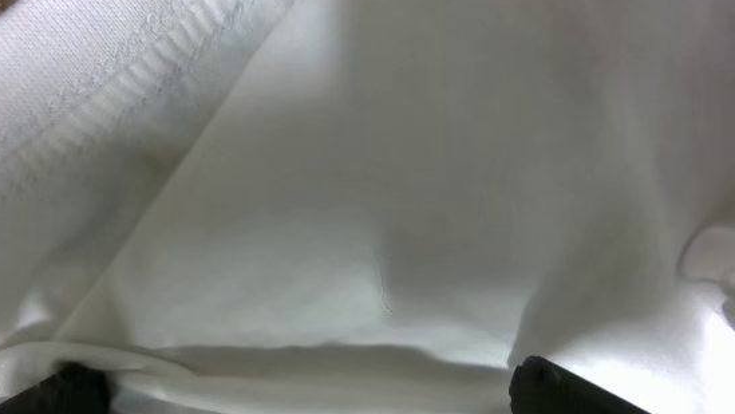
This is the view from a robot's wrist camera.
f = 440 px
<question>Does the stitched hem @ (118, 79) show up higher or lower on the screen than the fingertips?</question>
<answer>The stitched hem @ (118, 79) is higher in the shot.</answer>
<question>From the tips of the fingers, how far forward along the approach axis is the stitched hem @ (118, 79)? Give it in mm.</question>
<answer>The stitched hem @ (118, 79) is 12 mm ahead.</answer>
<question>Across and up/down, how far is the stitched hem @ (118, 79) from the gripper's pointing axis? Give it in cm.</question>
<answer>Shift 3.4 cm left and 6.2 cm up.</answer>
